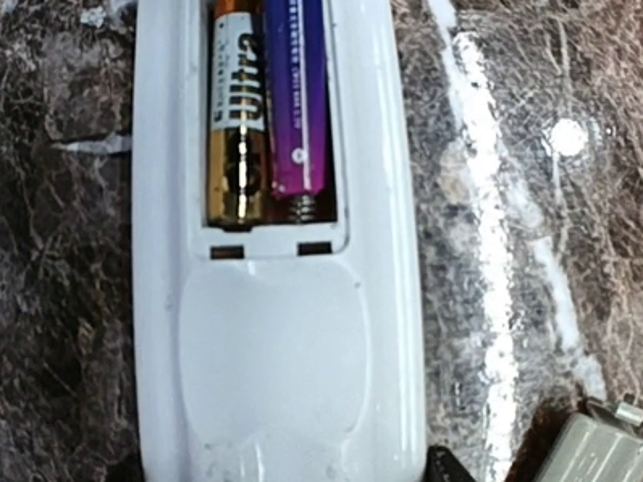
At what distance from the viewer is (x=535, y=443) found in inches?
4.09

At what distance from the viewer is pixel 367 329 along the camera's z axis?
85 millimetres

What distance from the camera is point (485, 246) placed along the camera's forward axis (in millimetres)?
108

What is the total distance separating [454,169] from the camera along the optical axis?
0.109 m

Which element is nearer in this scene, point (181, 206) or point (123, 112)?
point (181, 206)

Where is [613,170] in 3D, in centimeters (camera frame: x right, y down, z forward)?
(6.5, -1.4, 11.1)

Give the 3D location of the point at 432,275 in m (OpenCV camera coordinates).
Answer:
(0.022, 0.007, 0.107)

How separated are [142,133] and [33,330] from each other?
48mm

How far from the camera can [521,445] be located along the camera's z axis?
10.4 cm

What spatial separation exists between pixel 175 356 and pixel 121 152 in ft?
0.152

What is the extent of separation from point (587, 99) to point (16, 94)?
0.128m

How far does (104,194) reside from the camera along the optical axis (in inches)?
4.15

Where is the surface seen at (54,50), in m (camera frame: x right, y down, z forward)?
(-0.059, -0.042, 0.108)

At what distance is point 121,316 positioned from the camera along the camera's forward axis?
0.338 feet

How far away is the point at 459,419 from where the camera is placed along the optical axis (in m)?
0.104

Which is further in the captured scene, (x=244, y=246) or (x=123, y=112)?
(x=123, y=112)

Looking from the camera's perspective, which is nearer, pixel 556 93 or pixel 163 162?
pixel 163 162

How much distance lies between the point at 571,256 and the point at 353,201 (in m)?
0.052

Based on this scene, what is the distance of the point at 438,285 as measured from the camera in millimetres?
107

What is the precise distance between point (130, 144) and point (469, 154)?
69 millimetres

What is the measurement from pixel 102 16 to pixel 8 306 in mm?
67
